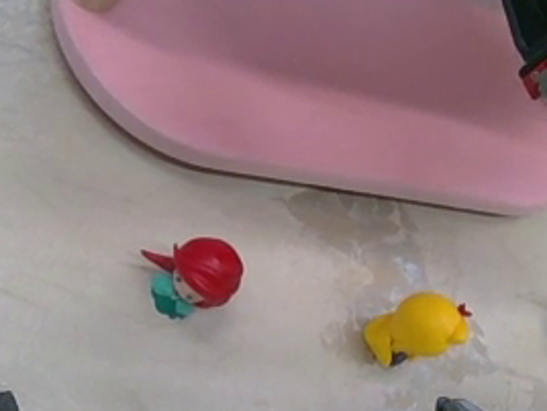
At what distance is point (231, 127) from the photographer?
44.3cm

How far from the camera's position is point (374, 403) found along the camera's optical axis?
17.59 inches

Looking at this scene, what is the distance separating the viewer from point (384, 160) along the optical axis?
492mm

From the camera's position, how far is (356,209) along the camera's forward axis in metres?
0.50

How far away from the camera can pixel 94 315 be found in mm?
387

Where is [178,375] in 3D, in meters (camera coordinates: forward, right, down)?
(0.395, -0.048, 0.085)

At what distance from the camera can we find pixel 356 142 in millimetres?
486

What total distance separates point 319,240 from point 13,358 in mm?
196

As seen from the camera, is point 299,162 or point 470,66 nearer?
point 299,162

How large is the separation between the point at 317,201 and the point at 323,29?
11.0 centimetres

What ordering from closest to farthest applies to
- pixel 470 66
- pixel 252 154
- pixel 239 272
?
pixel 239 272 < pixel 252 154 < pixel 470 66

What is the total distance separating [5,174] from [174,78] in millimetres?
104

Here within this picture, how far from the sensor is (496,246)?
0.55m

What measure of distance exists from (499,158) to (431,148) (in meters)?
0.06

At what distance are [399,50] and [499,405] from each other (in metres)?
0.24

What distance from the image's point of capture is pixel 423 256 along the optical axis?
1.687 feet

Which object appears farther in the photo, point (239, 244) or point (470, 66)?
point (470, 66)

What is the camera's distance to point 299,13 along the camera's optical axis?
1.663ft

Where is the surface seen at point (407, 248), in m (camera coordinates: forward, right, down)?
(0.510, 0.085, 0.028)

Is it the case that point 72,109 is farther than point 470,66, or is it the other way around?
point 470,66

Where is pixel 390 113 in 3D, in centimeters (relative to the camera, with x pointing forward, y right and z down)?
(51.2, 7.4, -5.7)

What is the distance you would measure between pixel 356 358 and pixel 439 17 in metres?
0.26

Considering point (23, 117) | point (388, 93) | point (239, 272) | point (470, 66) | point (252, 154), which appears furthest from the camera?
point (470, 66)
